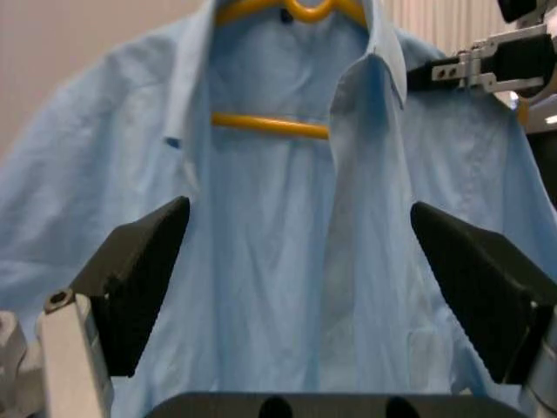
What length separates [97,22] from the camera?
0.547 m

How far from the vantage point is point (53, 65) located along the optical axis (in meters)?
0.505

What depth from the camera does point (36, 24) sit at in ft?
1.594

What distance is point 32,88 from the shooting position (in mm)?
489

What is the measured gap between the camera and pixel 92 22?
542 mm

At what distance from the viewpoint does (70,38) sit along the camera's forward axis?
1.705 feet

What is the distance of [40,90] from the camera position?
1.624 ft
